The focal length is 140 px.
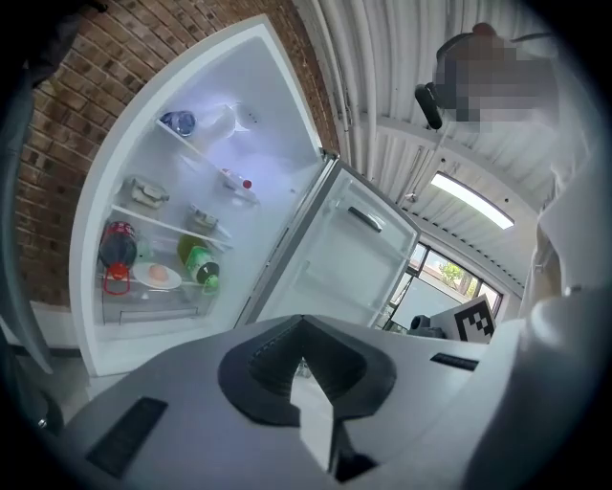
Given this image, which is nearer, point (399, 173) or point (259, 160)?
point (259, 160)

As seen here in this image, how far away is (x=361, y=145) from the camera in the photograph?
1544 millimetres

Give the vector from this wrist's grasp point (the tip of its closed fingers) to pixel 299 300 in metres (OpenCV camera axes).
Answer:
(-0.023, 0.124, 0.338)

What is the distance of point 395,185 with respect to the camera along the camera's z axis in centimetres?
214.5

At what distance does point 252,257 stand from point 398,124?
191.4 cm

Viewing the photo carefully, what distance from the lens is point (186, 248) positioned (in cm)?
47.1

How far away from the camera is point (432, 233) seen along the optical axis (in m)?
2.299

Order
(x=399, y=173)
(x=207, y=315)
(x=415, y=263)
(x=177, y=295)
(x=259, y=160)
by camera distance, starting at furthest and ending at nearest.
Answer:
1. (x=415, y=263)
2. (x=399, y=173)
3. (x=259, y=160)
4. (x=207, y=315)
5. (x=177, y=295)

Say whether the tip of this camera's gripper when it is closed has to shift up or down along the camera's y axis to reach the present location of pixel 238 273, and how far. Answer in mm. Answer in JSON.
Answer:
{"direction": "down", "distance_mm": 45}

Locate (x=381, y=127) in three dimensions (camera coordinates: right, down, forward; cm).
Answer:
(83.4, -128.7, 120.0)

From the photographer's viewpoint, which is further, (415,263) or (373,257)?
(415,263)

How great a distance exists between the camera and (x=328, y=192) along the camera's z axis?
0.447m

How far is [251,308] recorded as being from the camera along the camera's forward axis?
1.446 feet

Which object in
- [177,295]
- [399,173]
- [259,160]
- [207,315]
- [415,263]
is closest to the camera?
[177,295]

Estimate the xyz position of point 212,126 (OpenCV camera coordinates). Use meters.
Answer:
(-0.277, -0.361, 0.318)

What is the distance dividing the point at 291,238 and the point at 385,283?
1.320 feet

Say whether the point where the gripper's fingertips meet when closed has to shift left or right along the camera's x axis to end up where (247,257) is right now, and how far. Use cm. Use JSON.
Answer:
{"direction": "left", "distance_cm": 21.0}

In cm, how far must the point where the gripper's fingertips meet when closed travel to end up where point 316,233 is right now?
34.3

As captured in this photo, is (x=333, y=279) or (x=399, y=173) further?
(x=399, y=173)

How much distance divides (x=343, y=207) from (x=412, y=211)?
2921 millimetres

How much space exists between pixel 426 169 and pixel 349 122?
3.768ft

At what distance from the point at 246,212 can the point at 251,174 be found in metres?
0.184

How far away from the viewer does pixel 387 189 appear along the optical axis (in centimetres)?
237.8

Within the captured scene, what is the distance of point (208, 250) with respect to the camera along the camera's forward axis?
1.637ft

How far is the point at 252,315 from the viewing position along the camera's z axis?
434 mm

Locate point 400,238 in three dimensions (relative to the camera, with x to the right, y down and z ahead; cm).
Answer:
(37.3, -2.8, 50.1)

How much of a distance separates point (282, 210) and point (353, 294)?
15.23 inches
